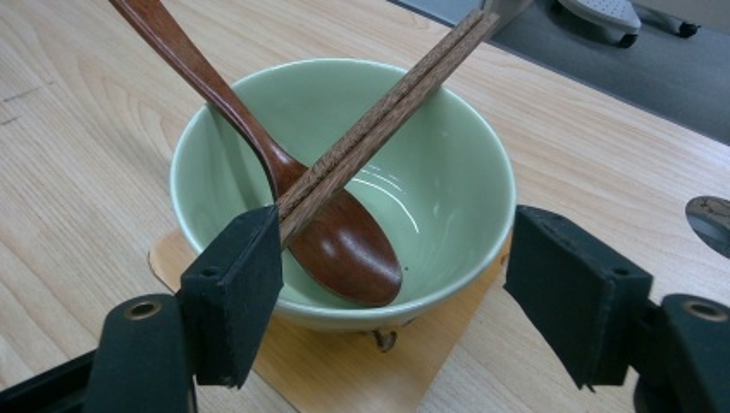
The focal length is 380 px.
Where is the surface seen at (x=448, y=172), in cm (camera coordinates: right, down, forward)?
(3.8, -1.5, 16.7)

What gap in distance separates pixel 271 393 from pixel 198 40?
10.48 inches

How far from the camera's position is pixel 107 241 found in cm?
18.2

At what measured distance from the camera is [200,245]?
3.92 inches

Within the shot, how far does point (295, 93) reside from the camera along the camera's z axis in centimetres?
17.1

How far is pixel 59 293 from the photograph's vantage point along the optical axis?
16.6 centimetres

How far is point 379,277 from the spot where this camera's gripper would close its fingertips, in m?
0.048

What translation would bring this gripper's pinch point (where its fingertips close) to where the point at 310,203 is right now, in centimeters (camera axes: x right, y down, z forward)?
(-2.7, -0.7, 1.8)

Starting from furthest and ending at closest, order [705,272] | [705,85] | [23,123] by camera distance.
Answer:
[705,85]
[23,123]
[705,272]

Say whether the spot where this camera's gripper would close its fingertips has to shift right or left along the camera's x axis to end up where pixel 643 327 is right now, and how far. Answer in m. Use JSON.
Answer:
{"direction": "right", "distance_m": 0.040}

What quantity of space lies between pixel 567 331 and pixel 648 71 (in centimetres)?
179.2

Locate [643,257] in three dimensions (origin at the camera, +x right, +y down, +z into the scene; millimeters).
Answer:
(153, 28, 203)

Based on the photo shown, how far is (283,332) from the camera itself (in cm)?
15.9

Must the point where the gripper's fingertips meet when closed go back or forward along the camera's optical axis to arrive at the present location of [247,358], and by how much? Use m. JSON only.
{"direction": "back", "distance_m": 0.040}

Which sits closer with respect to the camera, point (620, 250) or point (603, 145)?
point (620, 250)

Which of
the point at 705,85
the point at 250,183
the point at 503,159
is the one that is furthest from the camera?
the point at 705,85

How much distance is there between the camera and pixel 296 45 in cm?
29.8

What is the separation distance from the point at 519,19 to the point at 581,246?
182.8 cm

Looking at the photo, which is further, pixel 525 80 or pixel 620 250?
pixel 525 80

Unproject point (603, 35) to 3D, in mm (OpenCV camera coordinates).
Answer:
(1009, -719, 1559)

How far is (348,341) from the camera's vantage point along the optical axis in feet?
0.523

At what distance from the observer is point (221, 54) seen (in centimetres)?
28.2

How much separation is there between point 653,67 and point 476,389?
1787 mm

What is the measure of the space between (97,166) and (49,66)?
112 millimetres

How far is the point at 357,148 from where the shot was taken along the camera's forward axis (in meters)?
0.141

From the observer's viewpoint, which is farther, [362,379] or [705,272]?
[705,272]

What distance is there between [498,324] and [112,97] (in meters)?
0.271
